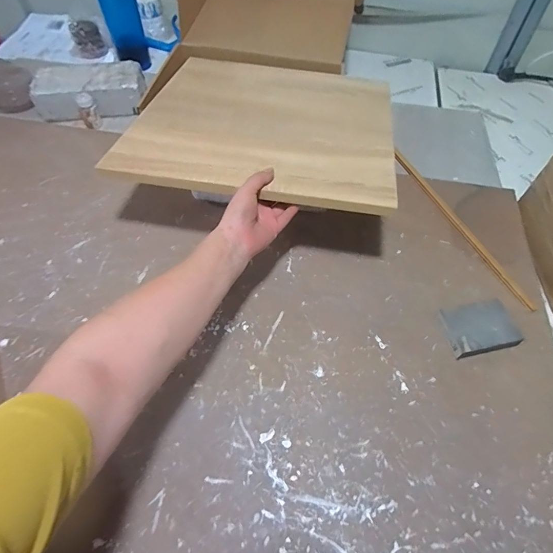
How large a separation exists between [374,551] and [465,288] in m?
0.383

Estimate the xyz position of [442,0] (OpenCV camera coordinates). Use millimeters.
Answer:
(409, -677, 914)

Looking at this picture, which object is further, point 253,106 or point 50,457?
point 253,106

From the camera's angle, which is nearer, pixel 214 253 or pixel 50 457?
pixel 50 457

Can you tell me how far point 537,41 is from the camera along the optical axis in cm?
90.8

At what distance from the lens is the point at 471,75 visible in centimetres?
97.9

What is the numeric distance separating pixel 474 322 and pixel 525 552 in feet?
0.871

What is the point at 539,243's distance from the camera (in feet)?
1.976

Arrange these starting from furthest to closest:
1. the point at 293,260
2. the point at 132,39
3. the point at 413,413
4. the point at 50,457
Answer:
the point at 132,39 > the point at 293,260 > the point at 413,413 > the point at 50,457

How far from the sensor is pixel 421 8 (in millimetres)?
944

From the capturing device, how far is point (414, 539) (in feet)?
1.229

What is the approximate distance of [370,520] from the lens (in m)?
0.385

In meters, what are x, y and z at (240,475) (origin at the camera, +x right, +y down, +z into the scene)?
(-0.040, 0.223, 0.410)

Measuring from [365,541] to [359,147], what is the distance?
20.05 inches

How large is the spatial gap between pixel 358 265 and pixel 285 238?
0.126 m

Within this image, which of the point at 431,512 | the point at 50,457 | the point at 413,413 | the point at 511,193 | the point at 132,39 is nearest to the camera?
the point at 50,457

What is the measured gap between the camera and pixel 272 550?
0.369 m

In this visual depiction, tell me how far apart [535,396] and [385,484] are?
24.1cm

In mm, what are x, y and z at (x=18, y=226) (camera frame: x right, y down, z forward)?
(-425, -81, 635)

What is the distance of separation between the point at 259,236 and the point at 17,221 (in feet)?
1.469

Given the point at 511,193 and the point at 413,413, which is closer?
the point at 413,413

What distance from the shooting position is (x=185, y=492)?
400mm

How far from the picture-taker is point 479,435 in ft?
1.440
